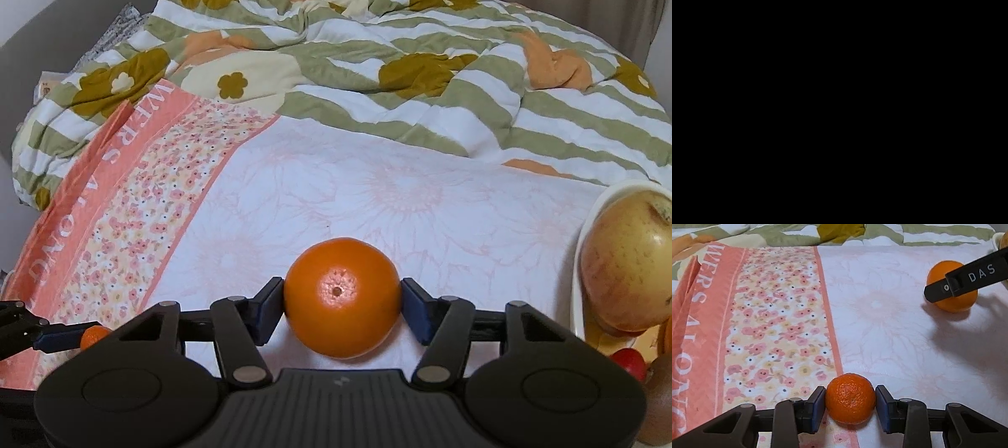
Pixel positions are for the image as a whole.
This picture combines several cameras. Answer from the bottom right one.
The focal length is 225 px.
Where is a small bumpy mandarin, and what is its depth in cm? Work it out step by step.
Pixel: (850, 398)
Edge pixels: (850, 373), (850, 426)
Size in pixels = 426 - 373 = 53 px
Actual size ≈ 3.5 cm
Depth = focal length * actual size / size in pixels = 225 * 3.5 / 53 = 14.9 cm
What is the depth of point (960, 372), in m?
0.193
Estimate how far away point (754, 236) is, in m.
0.558
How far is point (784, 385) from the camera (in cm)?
18.0
